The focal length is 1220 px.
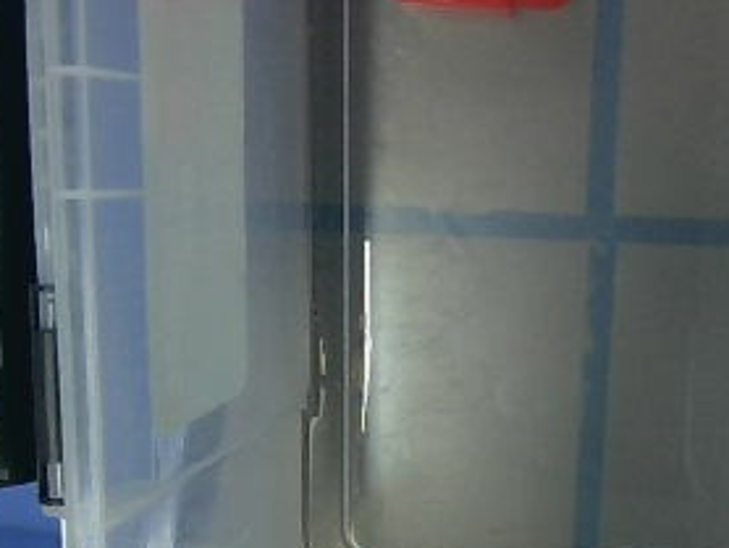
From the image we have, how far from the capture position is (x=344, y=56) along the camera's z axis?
445 mm

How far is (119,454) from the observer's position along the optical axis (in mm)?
304

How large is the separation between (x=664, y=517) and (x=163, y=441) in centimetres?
20.7

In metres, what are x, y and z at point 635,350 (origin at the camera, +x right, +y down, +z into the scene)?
(0.100, 0.028, 0.440)

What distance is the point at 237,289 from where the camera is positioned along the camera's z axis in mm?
377

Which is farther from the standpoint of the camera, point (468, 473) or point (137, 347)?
point (468, 473)

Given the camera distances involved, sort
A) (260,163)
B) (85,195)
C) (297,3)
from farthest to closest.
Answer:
(297,3)
(260,163)
(85,195)

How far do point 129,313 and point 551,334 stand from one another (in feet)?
0.609

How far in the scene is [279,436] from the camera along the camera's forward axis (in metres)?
0.428

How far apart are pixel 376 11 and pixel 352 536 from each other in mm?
193

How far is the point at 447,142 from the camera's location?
1.451 feet

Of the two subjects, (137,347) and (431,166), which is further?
(431,166)

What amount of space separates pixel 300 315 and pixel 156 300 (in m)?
0.127

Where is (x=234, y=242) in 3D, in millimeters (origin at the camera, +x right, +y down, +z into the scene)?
(-39, -9, 373)

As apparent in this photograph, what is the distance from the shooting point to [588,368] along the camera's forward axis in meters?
0.443

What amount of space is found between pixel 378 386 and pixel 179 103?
0.519 ft

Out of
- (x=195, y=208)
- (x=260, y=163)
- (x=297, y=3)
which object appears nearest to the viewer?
(x=195, y=208)

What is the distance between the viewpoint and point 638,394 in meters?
0.441

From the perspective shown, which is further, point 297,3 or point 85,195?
point 297,3

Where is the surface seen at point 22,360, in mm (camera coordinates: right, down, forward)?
(-86, 22, 317)

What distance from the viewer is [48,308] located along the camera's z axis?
29.9 centimetres

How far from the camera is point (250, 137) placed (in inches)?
15.26

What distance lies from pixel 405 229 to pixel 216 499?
0.129 meters
